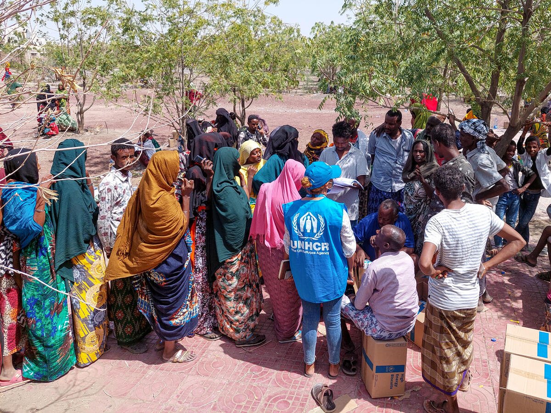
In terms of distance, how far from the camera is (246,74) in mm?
10414

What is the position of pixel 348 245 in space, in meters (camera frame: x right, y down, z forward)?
(0.60, 0.32, 3.71)

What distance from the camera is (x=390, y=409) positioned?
3.59m

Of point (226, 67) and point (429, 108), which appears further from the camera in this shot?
point (226, 67)

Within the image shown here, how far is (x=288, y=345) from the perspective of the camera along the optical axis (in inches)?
178

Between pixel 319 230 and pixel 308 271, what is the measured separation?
36cm

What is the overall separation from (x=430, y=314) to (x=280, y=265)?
138 cm

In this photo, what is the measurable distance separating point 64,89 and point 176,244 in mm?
1620

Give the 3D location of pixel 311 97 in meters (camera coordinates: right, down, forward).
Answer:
(2.56, -7.88, 32.53)

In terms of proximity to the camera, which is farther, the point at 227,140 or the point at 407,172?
the point at 227,140

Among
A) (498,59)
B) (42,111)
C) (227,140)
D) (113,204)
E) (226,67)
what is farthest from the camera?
(226,67)

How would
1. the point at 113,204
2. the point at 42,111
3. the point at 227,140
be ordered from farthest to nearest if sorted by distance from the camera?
the point at 227,140 > the point at 113,204 > the point at 42,111

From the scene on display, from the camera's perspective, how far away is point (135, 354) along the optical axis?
175 inches

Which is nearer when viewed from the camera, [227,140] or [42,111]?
[42,111]

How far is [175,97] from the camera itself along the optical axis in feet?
34.2

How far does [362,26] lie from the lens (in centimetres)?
576

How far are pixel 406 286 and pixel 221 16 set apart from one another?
879cm

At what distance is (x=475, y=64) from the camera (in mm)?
5402

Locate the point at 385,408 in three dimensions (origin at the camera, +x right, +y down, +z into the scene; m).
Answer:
(0.88, 1.61, 3.60)

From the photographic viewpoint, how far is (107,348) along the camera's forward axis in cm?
452

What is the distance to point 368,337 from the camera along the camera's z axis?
3717 millimetres

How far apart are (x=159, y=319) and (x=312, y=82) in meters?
37.0

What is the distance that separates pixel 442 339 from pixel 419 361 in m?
0.89
